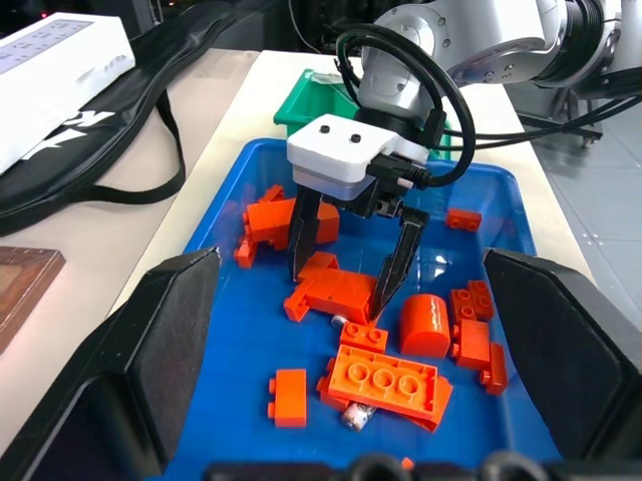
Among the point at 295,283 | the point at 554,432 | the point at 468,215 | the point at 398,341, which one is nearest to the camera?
the point at 554,432

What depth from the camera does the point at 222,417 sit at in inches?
9.17

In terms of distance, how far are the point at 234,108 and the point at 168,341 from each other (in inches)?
19.31

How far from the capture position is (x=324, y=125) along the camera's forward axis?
0.209 meters

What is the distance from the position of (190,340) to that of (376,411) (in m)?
0.187

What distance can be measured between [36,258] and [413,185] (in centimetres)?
28.3

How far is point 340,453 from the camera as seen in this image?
0.725 ft

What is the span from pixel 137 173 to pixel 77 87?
127 millimetres

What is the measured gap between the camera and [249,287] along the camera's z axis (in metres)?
0.301

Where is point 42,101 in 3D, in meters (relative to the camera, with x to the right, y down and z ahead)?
(-0.269, -0.138, 0.379)

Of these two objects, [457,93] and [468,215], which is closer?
[457,93]

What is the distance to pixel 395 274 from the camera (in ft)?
0.844

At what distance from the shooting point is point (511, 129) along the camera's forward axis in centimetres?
49.8

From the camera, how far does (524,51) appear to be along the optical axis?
0.750 ft

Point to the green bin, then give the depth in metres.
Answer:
(320,99), 0.441 metres

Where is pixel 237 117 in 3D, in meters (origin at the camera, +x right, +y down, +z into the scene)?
(-0.104, -0.158, 0.495)

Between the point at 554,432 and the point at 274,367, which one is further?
the point at 274,367

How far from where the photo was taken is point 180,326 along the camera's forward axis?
0.244 ft
